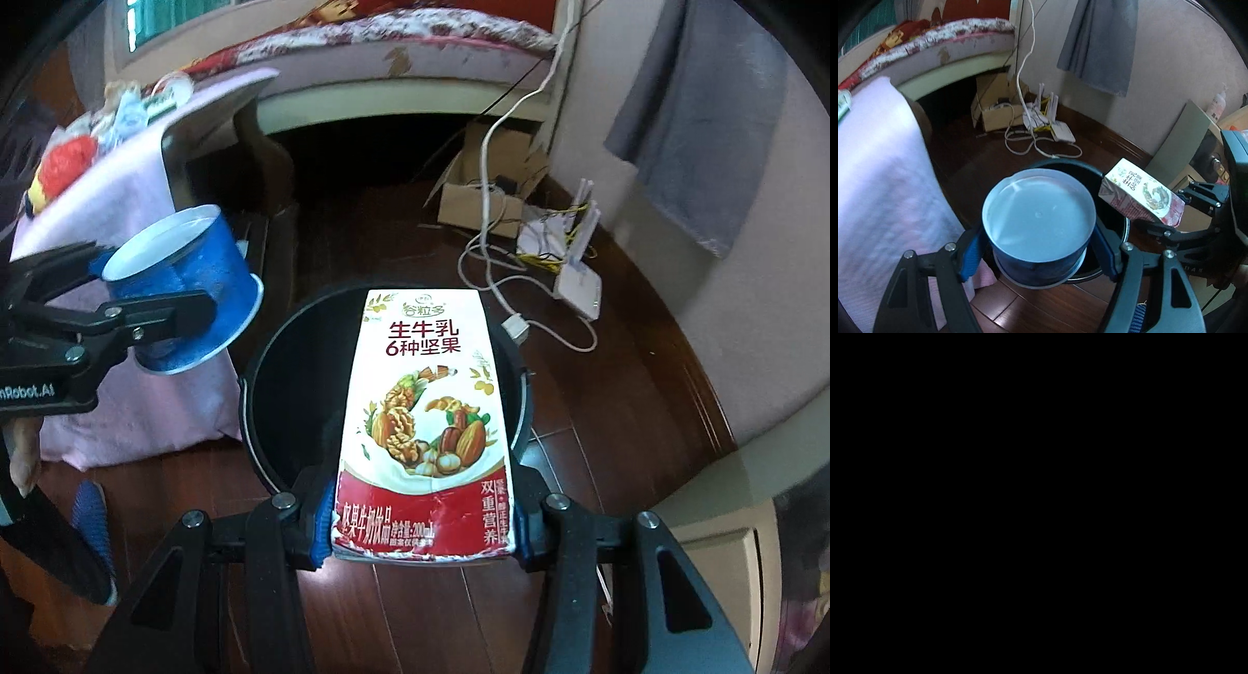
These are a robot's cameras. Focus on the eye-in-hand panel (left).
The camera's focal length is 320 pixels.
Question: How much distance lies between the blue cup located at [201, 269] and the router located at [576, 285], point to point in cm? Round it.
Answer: roughly 67 cm

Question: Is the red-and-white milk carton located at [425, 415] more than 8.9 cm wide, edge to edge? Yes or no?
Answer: no

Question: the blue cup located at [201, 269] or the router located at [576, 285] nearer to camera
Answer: the blue cup

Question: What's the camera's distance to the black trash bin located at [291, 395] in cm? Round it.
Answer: roughly 32 cm

